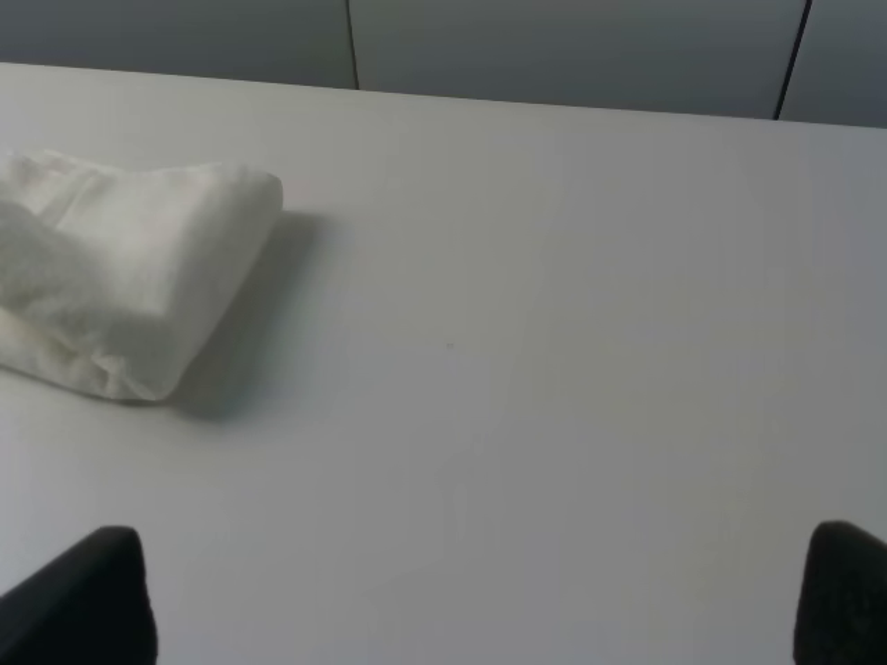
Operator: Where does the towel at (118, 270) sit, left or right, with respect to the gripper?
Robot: left
